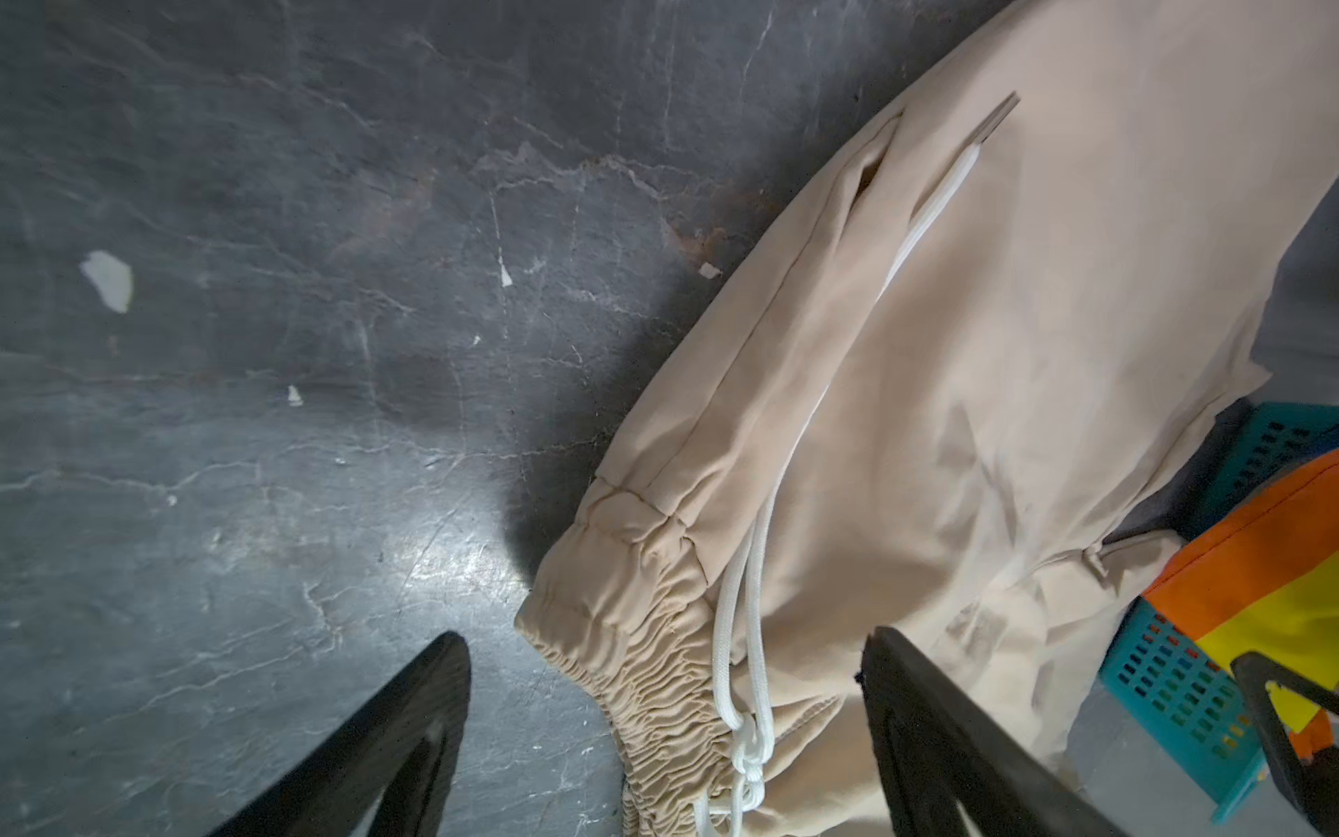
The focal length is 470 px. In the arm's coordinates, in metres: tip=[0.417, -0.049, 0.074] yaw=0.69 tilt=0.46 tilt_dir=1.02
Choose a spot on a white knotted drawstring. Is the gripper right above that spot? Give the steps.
White knotted drawstring: pixel (750, 727)
Spot straight below the gripper: (627, 604)
Gap right in the picture ≈ 0.043 m
Gap up in the picture ≈ -0.065 m
Picture right, in the arm's axes = (cos(yaw), sin(yaw)) = (cos(0.69), sin(0.69)) = (0.771, 0.637)
Picture up, in the arm's axes = (-sin(yaw), cos(yaw)) = (-0.637, 0.771)
Move = gap right × picture right + gap up × picture up = 0.043 × (0.771, 0.637) + (-0.065) × (-0.637, 0.771) = (0.075, -0.023) m
Goal = tip + move = (0.417, -0.049) + (0.075, -0.023) = (0.492, -0.072) m
Length of the move = √(0.075² + (-0.023)²) = 0.078 m
Lined up (within 0.02 m)? 0.078 ≥ 0.02, so no
